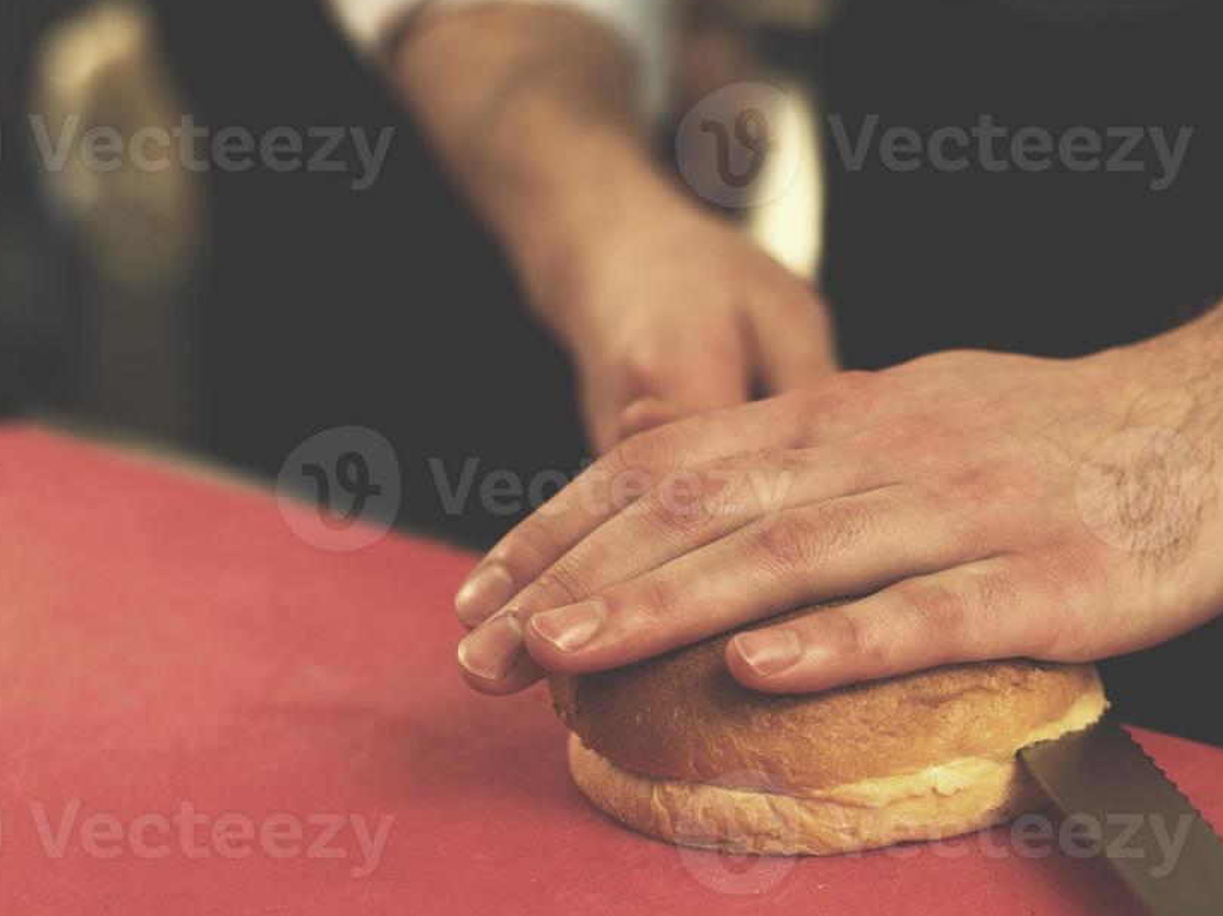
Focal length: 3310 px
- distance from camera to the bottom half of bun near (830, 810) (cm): 66.2
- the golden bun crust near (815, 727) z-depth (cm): 66.3
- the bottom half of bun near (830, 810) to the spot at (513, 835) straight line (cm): 6.6
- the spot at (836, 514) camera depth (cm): 69.1
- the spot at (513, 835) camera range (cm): 67.4
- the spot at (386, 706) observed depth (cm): 74.7
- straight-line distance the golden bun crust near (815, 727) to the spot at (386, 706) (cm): 12.9
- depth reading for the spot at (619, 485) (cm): 71.7
